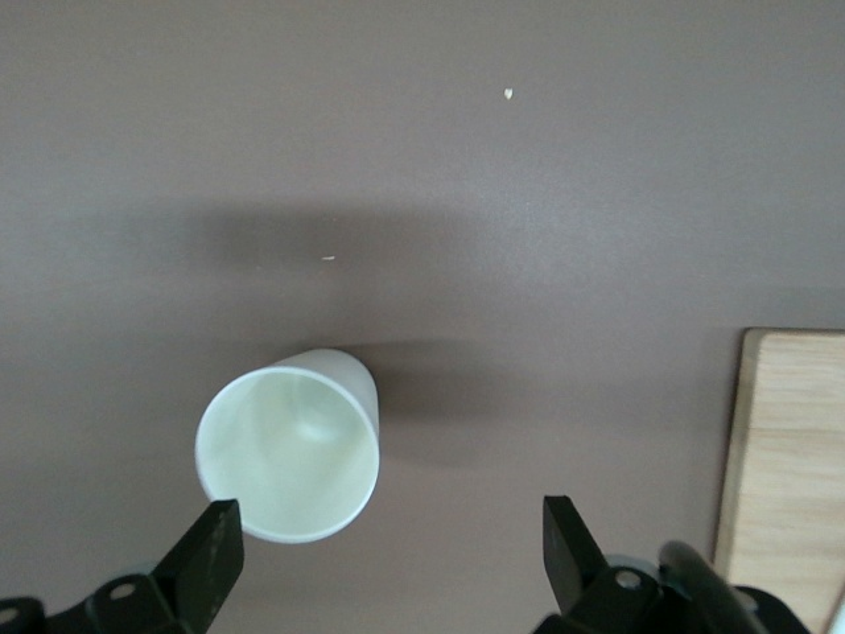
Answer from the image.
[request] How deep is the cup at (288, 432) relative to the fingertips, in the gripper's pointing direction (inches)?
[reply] 4.2in.
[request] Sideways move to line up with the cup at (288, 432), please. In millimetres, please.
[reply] 61mm to the left.
